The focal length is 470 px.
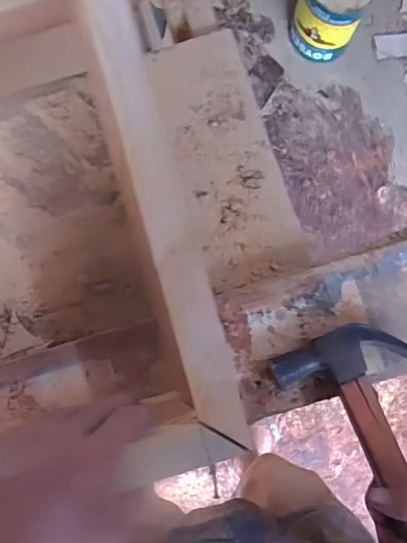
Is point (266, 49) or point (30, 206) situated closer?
point (30, 206)

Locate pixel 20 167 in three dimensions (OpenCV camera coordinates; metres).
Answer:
(-0.175, -0.099, 0.470)

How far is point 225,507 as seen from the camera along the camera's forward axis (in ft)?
1.58

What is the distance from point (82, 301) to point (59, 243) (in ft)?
0.20

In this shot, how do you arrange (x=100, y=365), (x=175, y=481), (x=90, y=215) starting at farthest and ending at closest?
(x=175, y=481), (x=90, y=215), (x=100, y=365)

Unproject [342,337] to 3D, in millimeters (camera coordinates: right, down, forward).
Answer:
(118, 56, 391)

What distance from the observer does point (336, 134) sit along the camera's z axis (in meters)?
1.30

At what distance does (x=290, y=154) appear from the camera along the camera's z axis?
51.72 inches

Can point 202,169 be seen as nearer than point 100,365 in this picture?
No

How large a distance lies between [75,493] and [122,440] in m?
0.05

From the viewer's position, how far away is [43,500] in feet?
0.91

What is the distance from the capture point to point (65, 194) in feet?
1.52

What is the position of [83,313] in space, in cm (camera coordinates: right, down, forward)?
(-11.4, 4.1, 44.9)

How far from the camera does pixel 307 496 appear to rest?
0.59 m

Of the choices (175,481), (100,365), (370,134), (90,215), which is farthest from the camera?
(370,134)

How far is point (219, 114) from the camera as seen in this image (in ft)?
1.56

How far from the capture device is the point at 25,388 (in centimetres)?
40.9

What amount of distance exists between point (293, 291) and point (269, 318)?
0.03m

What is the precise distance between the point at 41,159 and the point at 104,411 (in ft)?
0.87

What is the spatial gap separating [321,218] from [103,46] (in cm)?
100.4

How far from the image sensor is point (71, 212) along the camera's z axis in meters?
0.46

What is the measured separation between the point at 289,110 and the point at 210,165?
3.071 ft

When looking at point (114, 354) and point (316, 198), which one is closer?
point (114, 354)
